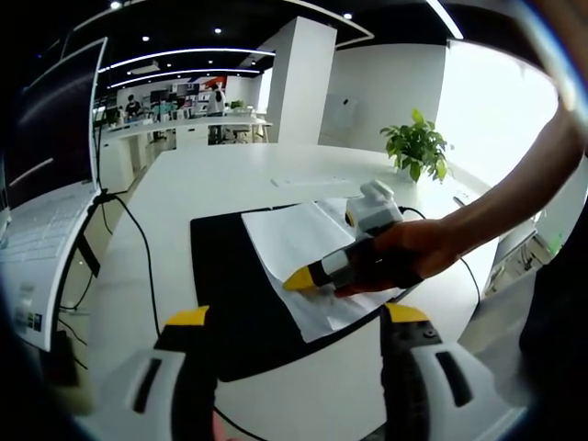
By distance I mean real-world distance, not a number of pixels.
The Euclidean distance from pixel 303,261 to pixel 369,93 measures three hundred twenty-nine centimetres.
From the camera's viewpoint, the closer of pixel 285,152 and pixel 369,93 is pixel 285,152.
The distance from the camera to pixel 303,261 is thirty-one centimetres.
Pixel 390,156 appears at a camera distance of ninety-six centimetres.
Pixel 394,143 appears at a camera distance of eighty-five centimetres.
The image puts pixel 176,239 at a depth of thirty-one centimetres.
